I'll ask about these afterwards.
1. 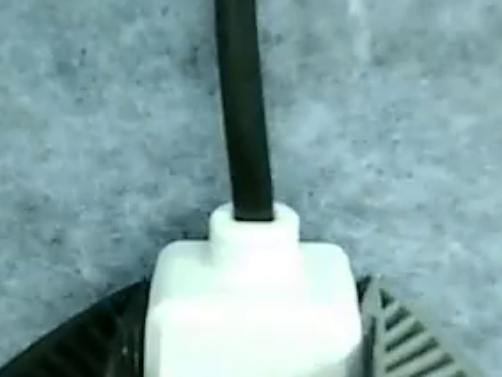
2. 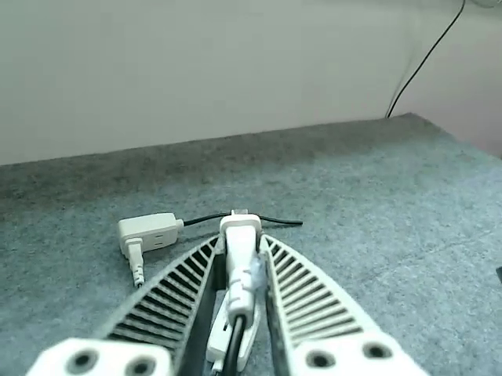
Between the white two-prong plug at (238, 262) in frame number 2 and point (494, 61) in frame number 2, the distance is 919 mm.
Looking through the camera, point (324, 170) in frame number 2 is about 487 mm away.
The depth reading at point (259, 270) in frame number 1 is 109 mm.
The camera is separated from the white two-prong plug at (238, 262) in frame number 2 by 119 mm.
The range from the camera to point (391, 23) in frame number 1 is 116 mm.
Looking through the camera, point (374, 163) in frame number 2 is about 529 mm away.
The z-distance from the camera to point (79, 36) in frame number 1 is 113 mm.
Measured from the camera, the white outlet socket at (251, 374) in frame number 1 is 109 mm away.
